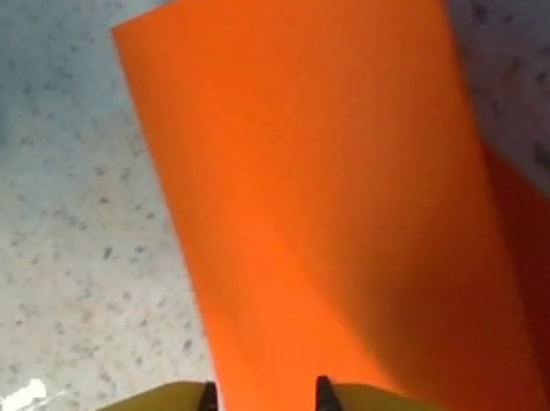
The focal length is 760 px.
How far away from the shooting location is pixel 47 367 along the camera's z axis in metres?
0.238

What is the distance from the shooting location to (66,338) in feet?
0.738

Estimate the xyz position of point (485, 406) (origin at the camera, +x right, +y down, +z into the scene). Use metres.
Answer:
(0.026, 0.025, 0.097)

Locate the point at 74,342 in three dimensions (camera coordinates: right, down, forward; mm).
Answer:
(-59, 40, 222)

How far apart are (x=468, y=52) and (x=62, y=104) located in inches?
4.82

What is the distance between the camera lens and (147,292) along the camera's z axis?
0.190 meters

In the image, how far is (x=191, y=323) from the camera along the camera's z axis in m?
0.180

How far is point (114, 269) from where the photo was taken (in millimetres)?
198

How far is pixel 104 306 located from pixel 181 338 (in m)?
0.033

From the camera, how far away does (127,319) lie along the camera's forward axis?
199 mm

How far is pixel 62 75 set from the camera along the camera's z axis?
198mm

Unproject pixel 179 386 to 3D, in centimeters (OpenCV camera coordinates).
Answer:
(-1.1, 2.1, 8.7)

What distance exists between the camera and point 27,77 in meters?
0.210

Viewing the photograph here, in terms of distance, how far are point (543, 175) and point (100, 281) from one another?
12.9 centimetres

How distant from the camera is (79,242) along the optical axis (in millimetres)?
208
